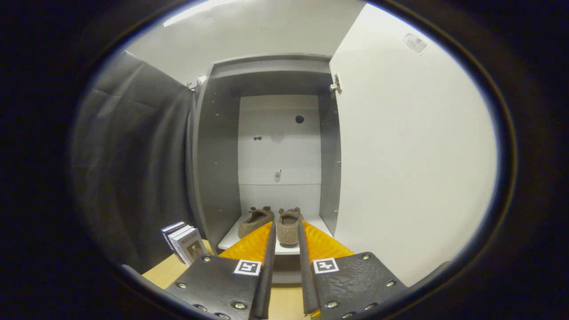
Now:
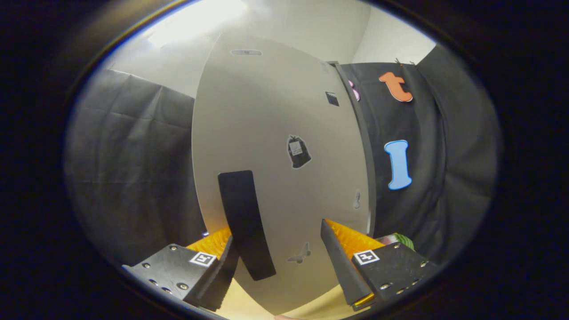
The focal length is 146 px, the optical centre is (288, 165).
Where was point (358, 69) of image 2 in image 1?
hidden
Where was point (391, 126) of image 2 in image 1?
hidden
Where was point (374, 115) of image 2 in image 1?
hidden
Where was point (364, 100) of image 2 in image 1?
hidden
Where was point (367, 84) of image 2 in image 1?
hidden
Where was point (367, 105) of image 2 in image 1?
hidden
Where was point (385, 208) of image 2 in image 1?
hidden
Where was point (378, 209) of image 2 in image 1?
hidden
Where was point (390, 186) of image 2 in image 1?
hidden
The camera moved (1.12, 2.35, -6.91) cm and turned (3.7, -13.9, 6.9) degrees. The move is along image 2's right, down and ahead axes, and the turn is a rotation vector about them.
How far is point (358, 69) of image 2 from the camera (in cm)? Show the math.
Match in image 1: hidden, so can't triangulate
Depth by eye ≈ 67.0 cm
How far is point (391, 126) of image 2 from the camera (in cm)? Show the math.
Match in image 1: hidden, so can't triangulate
Depth by eye ≈ 62.6 cm
